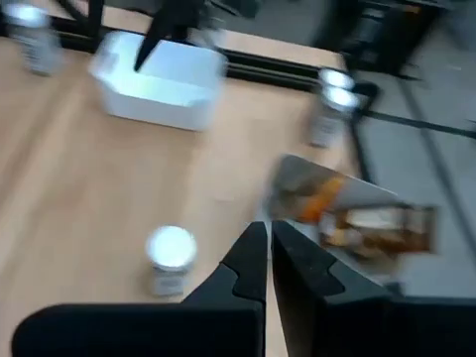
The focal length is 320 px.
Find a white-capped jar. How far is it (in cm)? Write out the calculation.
Location: (170, 247)
Opposite edges: (150, 260), (193, 260)
Apparent span = 193 − 150 = 43 px
True span ≈ 4.4 cm
Depth = focal length × true span ÷ apparent span = 320 × 4.4 ÷ 43 = 32.7 cm
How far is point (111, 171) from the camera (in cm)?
48.7
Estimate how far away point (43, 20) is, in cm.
52.6
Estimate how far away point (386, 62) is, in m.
2.321
